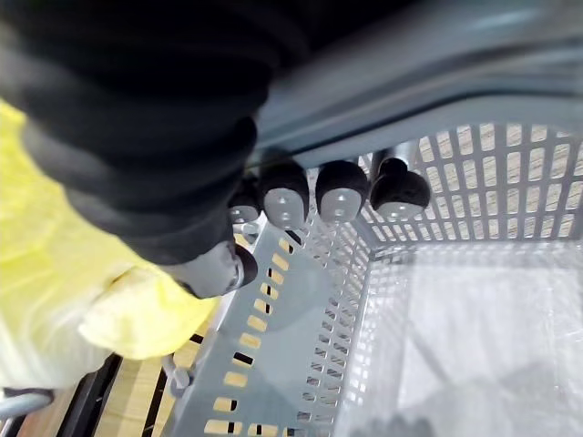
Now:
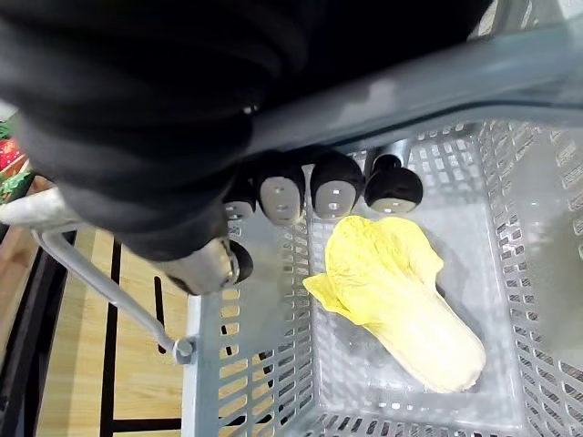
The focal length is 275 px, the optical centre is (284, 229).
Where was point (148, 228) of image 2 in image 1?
on the gripper
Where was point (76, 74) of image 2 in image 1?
on the gripper
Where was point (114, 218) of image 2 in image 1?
on the gripper
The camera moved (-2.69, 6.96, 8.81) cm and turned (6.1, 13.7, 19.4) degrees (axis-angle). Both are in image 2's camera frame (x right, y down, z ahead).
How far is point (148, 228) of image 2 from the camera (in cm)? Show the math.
Match in image 1: it moves with the camera, so can't triangulate
Depth by eye ≈ 6.4 cm
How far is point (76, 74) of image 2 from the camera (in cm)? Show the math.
Match in image 1: it moves with the camera, so can't triangulate
Depth by eye ≈ 4.0 cm
